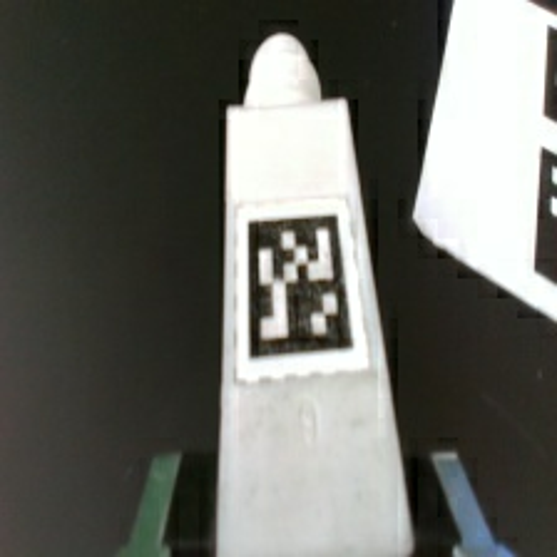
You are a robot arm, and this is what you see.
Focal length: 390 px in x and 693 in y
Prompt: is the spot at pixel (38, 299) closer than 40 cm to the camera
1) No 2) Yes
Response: 2)

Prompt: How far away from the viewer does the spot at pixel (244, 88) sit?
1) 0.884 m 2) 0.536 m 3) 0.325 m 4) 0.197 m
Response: 4)

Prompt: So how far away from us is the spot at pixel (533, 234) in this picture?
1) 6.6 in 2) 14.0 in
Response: 1)

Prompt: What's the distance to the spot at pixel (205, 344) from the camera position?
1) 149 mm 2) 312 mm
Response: 1)

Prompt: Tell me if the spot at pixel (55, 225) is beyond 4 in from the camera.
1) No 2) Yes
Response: 2)

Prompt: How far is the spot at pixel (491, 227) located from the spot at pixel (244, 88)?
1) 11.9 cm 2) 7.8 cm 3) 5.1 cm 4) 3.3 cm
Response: 1)

